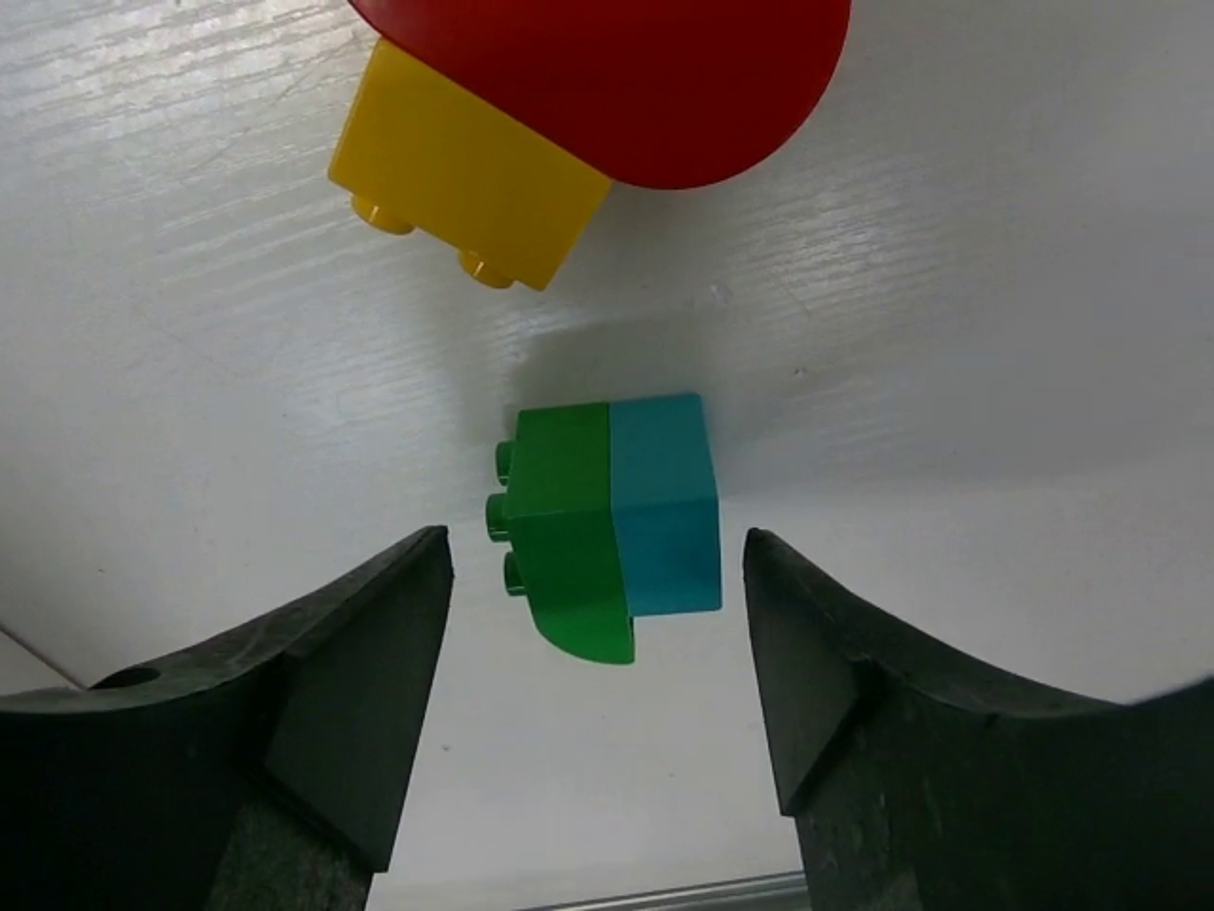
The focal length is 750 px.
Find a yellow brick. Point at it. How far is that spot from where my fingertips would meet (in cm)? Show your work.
Where the fingertips would meet: at (594, 546), depth ≈ 14.9 cm
Yellow brick: at (465, 177), depth ≈ 9.3 cm
Forward = object depth - fingertip depth = 9.3 - 14.9 = -5.6 cm
Right of the fingertips ≈ -1.4 cm
Down from the fingertips ≈ -5.3 cm
Straight-line distance = sqrt(forward^2 + right^2 + down^2) = sqrt((-5.6)^2 + (-1.4)^2 + (-5.3)^2) = 7.8 cm
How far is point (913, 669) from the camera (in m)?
0.078
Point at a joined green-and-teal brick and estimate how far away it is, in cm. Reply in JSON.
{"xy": [607, 526], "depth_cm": 13.3}
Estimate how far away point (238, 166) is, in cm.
12.2
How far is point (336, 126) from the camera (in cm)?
11.8
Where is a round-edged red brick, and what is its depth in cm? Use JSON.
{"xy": [607, 76], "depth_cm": 8.7}
